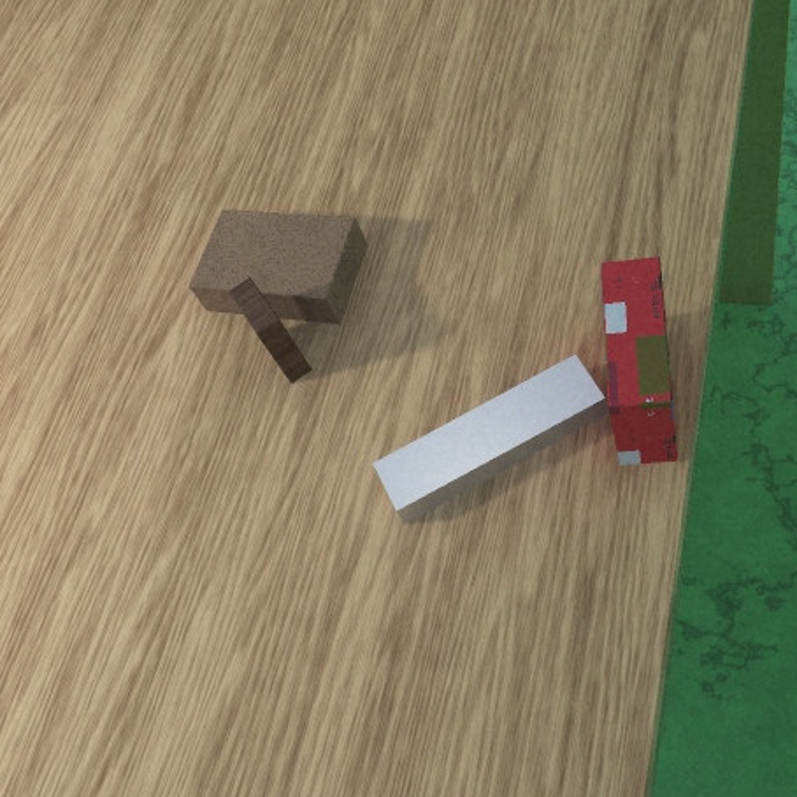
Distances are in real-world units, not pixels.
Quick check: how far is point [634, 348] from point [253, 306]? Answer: about 8.7 inches
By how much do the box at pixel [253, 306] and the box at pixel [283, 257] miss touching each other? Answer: about 0.3 inches
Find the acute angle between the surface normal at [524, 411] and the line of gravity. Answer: about 0°
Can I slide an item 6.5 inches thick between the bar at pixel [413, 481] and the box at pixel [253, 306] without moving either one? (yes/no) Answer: no
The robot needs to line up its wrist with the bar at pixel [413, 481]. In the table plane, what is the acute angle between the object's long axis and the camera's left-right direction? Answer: about 24°
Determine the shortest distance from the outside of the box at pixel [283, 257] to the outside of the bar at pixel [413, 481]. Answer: about 4.3 inches
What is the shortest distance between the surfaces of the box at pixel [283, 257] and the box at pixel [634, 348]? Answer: about 6.6 inches
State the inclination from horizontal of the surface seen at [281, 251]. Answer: about 0°
